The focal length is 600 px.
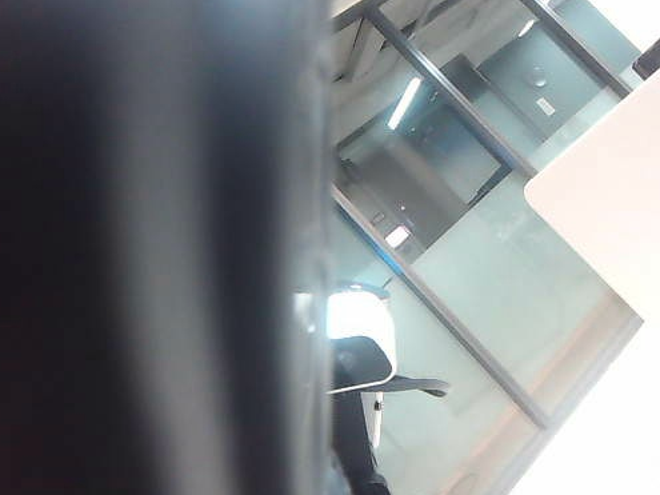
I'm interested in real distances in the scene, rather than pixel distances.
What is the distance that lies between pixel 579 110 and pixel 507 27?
1.888 ft

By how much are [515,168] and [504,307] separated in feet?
2.228

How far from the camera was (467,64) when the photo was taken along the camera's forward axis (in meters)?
3.032

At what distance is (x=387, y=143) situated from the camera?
9.674 feet

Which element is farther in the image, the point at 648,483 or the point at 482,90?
the point at 482,90

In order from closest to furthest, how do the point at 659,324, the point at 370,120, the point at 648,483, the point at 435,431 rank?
the point at 648,483 → the point at 659,324 → the point at 435,431 → the point at 370,120

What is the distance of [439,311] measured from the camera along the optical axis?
257.9 centimetres

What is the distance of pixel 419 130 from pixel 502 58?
0.581m

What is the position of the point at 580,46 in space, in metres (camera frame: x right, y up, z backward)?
(1.231, 0.989, -2.944)

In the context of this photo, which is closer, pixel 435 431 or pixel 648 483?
pixel 648 483

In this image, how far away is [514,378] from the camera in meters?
2.532

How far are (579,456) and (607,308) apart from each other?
1.979 m

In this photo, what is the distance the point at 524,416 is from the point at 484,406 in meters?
0.169

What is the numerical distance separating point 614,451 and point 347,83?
250.1 cm

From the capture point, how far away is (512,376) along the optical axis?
99.80 inches

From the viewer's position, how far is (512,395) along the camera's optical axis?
2.499 m

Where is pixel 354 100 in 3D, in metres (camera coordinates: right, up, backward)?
(0.120, 0.732, -3.014)

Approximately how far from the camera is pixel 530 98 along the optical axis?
9.782ft

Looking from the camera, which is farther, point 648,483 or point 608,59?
point 608,59

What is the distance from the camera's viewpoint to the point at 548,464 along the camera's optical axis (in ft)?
3.059

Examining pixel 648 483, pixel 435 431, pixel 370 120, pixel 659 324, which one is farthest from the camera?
pixel 370 120

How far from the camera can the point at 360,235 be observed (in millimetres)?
2724

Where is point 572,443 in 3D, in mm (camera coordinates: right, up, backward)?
(373, -301, -928)
